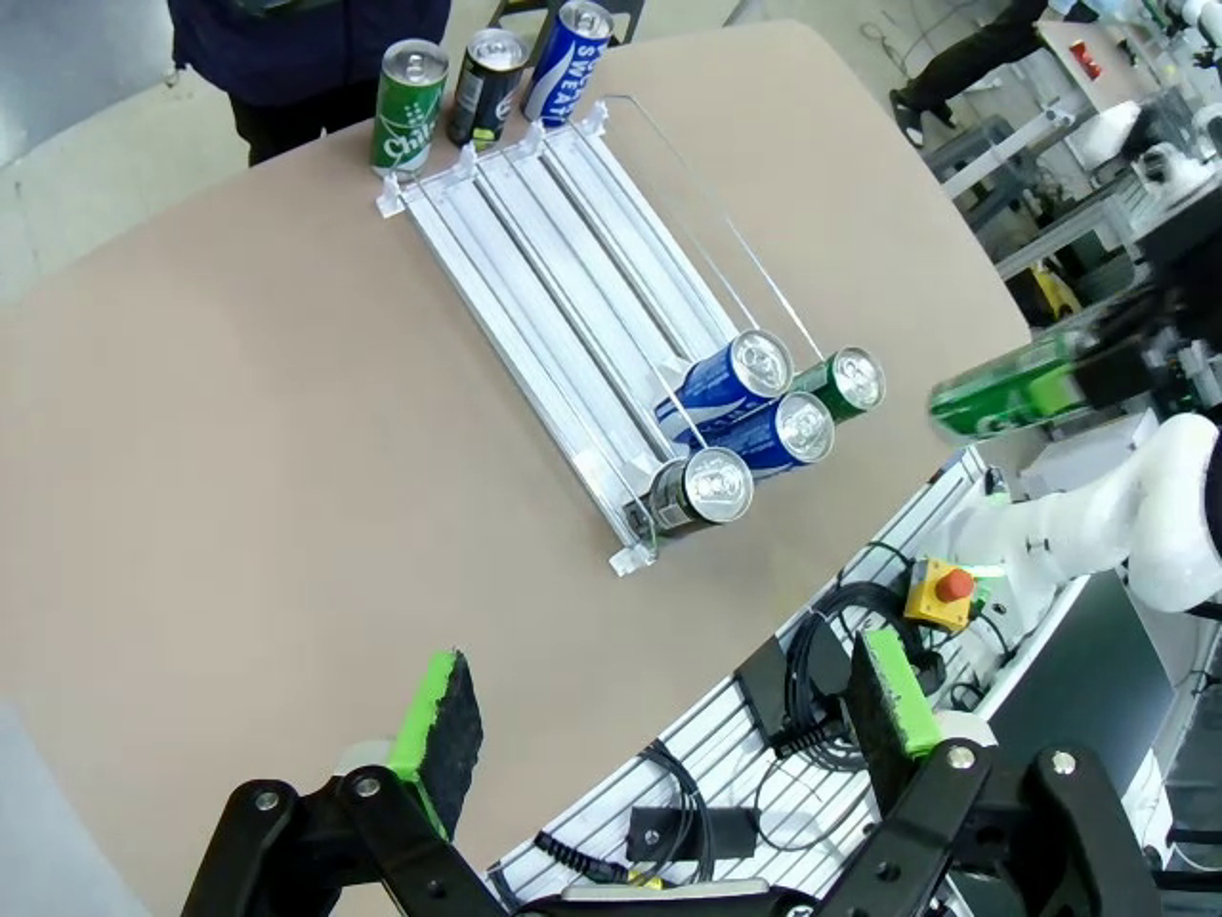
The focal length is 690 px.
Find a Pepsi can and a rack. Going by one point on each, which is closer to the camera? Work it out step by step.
Pepsi can: at (749, 373), depth ≈ 47.1 cm
Rack: at (592, 304), depth ≈ 59.5 cm
Compare the depths: 47.1 < 59.5
Closer: Pepsi can
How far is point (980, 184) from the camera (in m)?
2.27
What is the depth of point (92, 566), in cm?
40.8
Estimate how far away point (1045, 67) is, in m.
2.58
